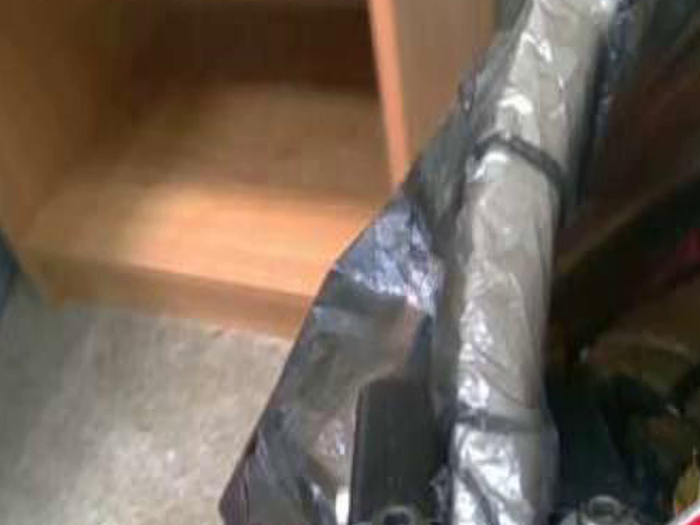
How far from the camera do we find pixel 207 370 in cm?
63.8

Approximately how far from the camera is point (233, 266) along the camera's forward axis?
611 mm

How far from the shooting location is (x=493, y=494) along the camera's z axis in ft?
0.338

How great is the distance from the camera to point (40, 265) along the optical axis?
67.4cm

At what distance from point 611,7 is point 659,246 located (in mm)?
85

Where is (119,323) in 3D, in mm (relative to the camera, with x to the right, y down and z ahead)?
(-215, 44, 677)

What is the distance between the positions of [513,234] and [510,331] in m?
0.013

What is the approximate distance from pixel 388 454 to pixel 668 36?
0.095 meters

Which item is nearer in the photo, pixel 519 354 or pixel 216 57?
pixel 519 354

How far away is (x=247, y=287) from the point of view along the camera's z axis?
604 mm

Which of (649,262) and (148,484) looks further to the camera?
(148,484)

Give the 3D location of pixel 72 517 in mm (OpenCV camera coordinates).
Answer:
(-226, 158, 582)

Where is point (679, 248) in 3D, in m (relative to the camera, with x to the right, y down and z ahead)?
(0.094, -0.003, 0.194)

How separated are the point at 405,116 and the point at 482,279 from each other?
1.115ft

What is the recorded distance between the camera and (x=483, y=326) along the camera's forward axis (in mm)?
111

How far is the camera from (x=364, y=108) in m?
0.682

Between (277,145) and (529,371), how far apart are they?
0.581 m

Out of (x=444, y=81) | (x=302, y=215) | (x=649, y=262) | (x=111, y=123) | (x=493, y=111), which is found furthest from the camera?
(x=111, y=123)

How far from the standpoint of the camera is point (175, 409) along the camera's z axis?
622 mm

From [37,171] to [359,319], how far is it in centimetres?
57.4

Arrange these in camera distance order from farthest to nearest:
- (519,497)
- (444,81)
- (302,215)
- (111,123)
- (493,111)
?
(111,123), (302,215), (444,81), (493,111), (519,497)

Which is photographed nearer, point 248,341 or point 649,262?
point 649,262

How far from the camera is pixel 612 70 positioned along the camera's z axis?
129 millimetres
